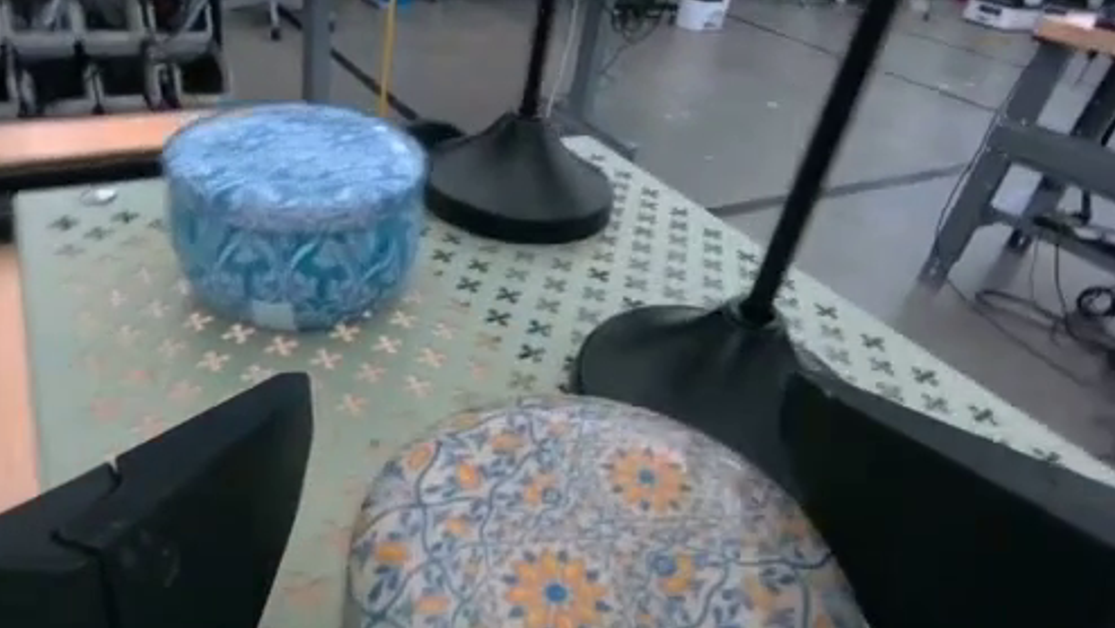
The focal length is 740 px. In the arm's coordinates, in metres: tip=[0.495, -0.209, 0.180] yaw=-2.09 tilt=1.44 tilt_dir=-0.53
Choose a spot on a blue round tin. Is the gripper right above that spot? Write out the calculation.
Blue round tin: at (290, 204)
Spot straight below the gripper: (516, 571)
Offset right in the picture ≈ -0.051 m
Offset up in the picture ≈ 0.059 m
Picture right, in the arm's axes = (cos(yaw), sin(yaw)) = (cos(-2.09), sin(-2.09)) = (-0.496, -0.868)
Picture up, in the arm's axes = (-sin(yaw), cos(yaw)) = (0.868, -0.496)
Move = offset right × picture right + offset up × picture up = -0.051 × (-0.496, -0.868) + 0.059 × (0.868, -0.496) = (0.077, 0.015) m
Goal = tip + move = (0.495, -0.209) + (0.077, 0.015) = (0.572, -0.194) m
Distance to move = √(0.077² + 0.015²) = 0.078 m
Lined up (within 0.02 m)? 0.078 ≥ 0.02, so no
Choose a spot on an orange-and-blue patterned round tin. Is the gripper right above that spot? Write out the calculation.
Orange-and-blue patterned round tin: at (594, 529)
Spot straight below the gripper: (516, 571)
Offset right in the picture ≈ 0.003 m
Offset up in the picture ≈ -0.026 m (as if seen from straight overhead; perspective puts the point's pixel above the landing spot)
Picture right, in the arm's axes = (cos(yaw), sin(yaw)) = (cos(-2.09), sin(-2.09)) = (-0.496, -0.868)
Picture up, in the arm's axes = (-sin(yaw), cos(yaw)) = (0.868, -0.496)
Move = offset right × picture right + offset up × picture up = 0.003 × (-0.496, -0.868) + (-0.026) × (0.868, -0.496) = (-0.024, 0.010) m
Goal = tip + move = (0.495, -0.209) + (-0.024, 0.010) = (0.471, -0.199) m
Distance to move = √((-0.024)² + 0.010²) = 0.026 m
Lined up (within 0.02 m)? 0.026 ≥ 0.02, so no
